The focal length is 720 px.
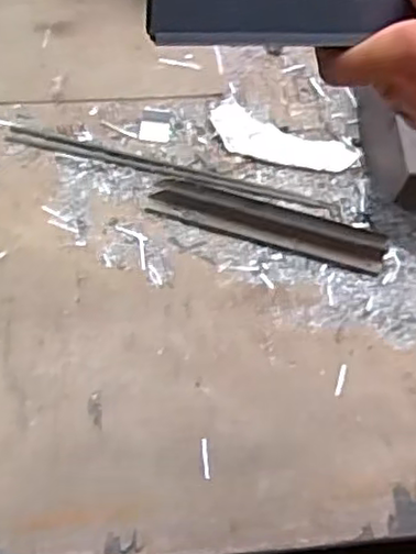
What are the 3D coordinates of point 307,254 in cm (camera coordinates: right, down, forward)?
(9.6, -2.2, 70.2)

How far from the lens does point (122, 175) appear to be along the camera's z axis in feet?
2.38

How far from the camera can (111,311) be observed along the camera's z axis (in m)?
0.65

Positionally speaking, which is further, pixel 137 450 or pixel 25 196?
pixel 25 196

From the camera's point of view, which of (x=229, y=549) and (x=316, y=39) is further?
(x=229, y=549)

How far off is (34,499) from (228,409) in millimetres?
172

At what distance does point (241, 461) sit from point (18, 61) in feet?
1.61

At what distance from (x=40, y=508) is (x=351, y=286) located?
34.6 centimetres

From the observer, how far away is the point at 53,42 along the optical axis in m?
0.79

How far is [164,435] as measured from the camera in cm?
58.9

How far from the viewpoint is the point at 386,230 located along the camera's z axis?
72.3 centimetres

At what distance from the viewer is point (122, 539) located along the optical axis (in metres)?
0.54

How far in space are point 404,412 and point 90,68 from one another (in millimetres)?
479

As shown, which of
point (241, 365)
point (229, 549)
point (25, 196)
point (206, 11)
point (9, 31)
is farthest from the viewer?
point (9, 31)

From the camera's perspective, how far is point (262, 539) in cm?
54.6

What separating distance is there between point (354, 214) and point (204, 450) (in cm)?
29.5

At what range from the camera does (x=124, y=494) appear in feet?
1.83

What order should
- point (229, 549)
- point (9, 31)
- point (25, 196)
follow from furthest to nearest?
point (9, 31), point (25, 196), point (229, 549)

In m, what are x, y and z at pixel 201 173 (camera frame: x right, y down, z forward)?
(-0.006, -0.107, 0.738)

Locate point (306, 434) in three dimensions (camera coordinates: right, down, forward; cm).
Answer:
(8.1, 13.1, 60.2)

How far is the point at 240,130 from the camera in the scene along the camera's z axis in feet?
2.49

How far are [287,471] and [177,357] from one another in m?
0.13

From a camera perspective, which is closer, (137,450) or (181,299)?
(137,450)
